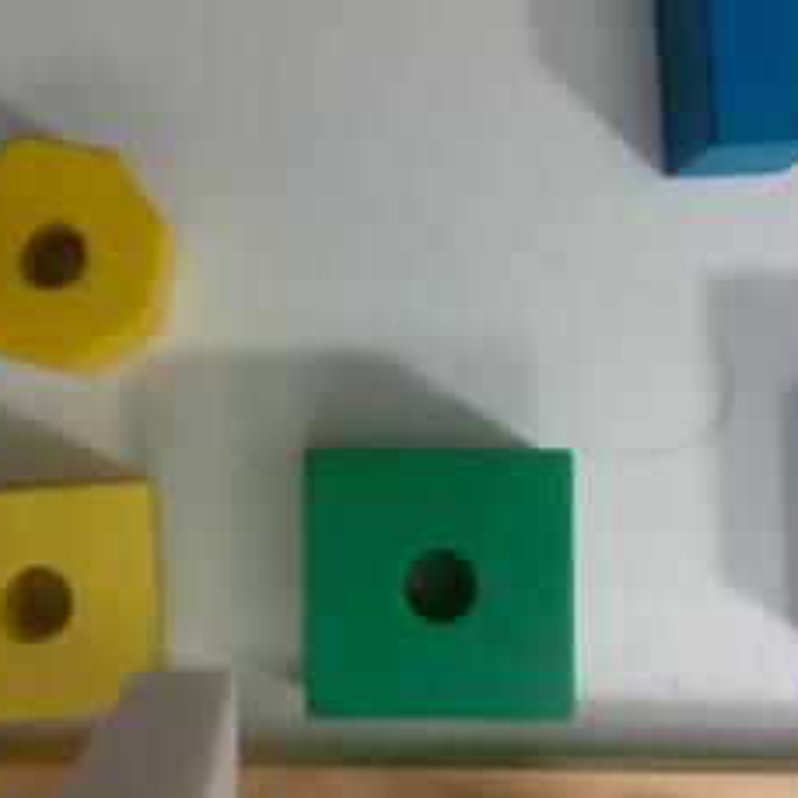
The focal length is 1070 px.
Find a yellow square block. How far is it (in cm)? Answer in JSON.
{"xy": [36, 579], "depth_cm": 26.4}
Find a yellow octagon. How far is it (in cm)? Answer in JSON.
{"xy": [54, 253], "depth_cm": 26.4}
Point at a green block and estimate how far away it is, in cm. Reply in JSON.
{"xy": [439, 600], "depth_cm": 5.2}
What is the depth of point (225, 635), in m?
0.268
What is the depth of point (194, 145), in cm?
27.0
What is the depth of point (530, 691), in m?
0.040
